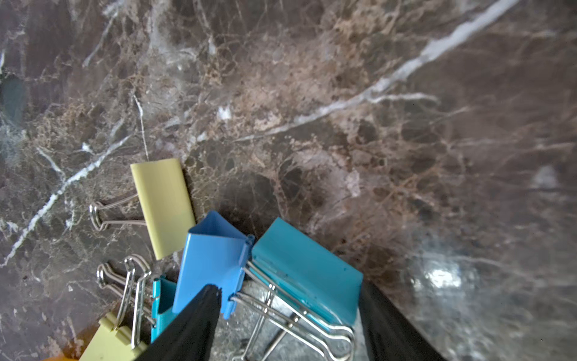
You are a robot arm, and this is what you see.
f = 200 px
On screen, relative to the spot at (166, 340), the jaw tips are higher.
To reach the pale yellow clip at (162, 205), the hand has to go left.
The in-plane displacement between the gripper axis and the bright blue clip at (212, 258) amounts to 1.5 inches to the left and 0.4 inches up.
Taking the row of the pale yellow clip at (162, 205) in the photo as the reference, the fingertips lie below it.
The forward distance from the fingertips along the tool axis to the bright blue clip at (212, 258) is 0.5 inches.
